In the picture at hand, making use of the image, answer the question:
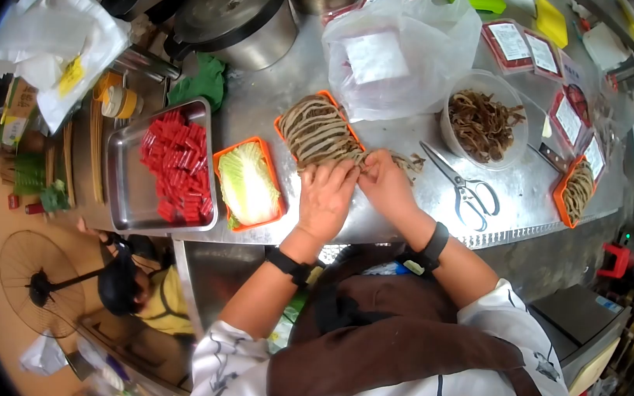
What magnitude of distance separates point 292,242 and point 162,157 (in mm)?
397

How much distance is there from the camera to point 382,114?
40.5 centimetres

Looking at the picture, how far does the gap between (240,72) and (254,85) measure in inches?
2.22

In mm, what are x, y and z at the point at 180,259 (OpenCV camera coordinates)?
(-404, 185, 611)

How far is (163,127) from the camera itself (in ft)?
1.48

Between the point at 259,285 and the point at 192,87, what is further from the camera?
the point at 192,87

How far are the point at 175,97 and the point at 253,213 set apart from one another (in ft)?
1.20

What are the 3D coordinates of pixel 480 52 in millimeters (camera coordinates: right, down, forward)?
(372, -331, 375)

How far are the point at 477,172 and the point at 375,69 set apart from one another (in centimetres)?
28.2

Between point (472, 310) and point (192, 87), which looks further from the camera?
point (192, 87)

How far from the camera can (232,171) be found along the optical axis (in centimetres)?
43.1

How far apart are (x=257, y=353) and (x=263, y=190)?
277 mm

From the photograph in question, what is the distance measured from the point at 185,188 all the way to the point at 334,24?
0.46 meters

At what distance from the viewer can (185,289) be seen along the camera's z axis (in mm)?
624

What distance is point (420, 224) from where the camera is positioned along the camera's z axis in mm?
317

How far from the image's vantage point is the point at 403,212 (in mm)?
327

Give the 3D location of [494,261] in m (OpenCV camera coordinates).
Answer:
(1.027, 0.382, 1.082)

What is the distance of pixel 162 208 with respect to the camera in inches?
19.46

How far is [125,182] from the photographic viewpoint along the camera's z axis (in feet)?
1.74

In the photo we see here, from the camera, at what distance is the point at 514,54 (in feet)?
1.14
